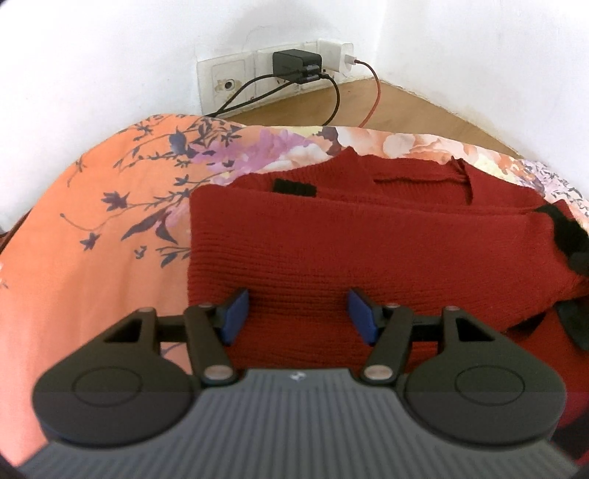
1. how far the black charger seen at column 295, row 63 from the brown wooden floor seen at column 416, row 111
About 0.251 metres
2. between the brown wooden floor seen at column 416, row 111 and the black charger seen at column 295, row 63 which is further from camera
The brown wooden floor
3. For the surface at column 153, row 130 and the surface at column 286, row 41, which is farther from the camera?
The surface at column 286, row 41
